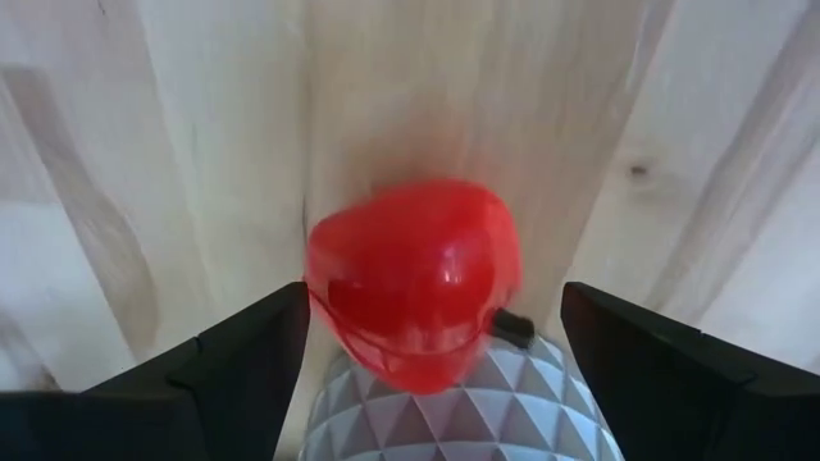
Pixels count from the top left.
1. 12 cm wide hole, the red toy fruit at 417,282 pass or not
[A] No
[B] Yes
[B]
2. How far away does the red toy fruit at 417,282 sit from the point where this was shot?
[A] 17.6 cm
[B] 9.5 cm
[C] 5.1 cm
[B]
